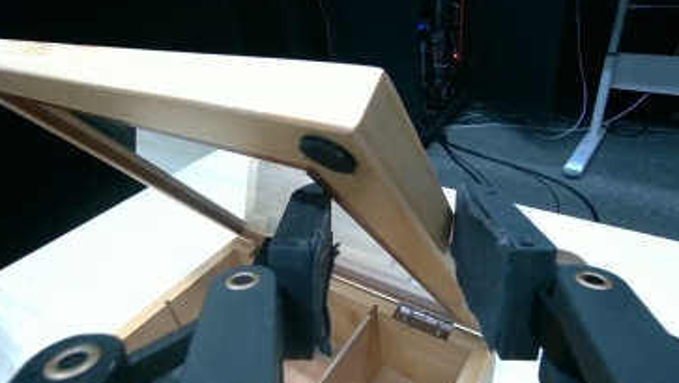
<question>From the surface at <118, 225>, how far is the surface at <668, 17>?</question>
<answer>Estimated: 201.5 centimeters.</answer>
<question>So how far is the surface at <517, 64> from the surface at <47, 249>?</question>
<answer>Looks like 204.0 centimeters.</answer>
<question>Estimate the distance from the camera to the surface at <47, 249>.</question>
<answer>That's 51.7 centimeters.</answer>
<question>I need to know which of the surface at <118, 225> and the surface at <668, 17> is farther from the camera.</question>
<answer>It's the surface at <668, 17>.</answer>
